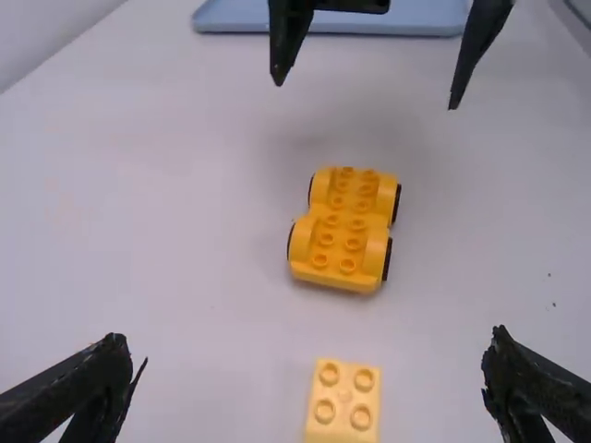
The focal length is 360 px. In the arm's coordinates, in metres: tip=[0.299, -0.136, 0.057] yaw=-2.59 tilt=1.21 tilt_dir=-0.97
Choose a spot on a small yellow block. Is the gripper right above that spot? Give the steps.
Small yellow block: pixel (343, 406)
Spot straight below the gripper: (328, 430)
Error right in the picture: about 0.007 m
Error up in the picture: about 0.010 m
Picture right, in the arm's axes = (cos(yaw), sin(yaw)) = (cos(-2.59), sin(-2.59)) = (-0.852, -0.524)
Picture up, in the arm's axes = (-sin(yaw), cos(yaw)) = (0.524, -0.852)
Move = error right * picture right + error up * picture up = 0.007 * (-0.852, -0.524) + 0.010 * (0.524, -0.852) = (-0.001, -0.012) m
New position = tip + move = (0.299, -0.136) + (-0.001, -0.012) = (0.298, -0.148) m
Distance to move = sqrt((-0.001)^2 + (-0.012)^2) = 0.012 m
Lined up (within 0.02 m)? 0.012 < 0.02, so yes
